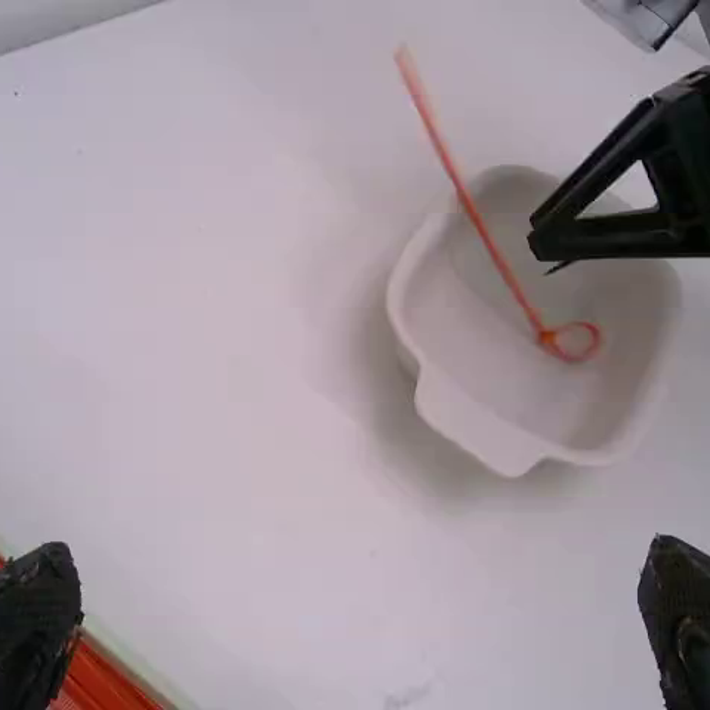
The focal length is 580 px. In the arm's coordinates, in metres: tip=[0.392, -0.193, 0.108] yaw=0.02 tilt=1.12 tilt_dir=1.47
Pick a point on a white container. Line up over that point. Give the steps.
White container: pixel (518, 407)
Going straight down, the gripper lands at: (263, 689)
Offset right in the picture ≈ 0.122 m
Offset up in the picture ≈ 0.137 m
Picture right, in the arm's axes = (cos(yaw), sin(yaw)) = (cos(0.02), sin(0.02)) = (1.000, 0.020)
Picture up, in the arm's axes = (-sin(yaw), cos(yaw)) = (-0.020, 1.000)
Move = offset right · picture right + offset up · picture up = 0.122 · (1.000, 0.020) + 0.137 · (-0.020, 1.000) = (0.119, 0.139) m
New position = tip + move = (0.392, -0.193) + (0.119, 0.139) = (0.511, -0.054) m
Length of the move = √(0.119² + 0.139²) = 0.183 m
Lined up before the move (within 0.02 m)? 0.183 ≥ 0.02, so no
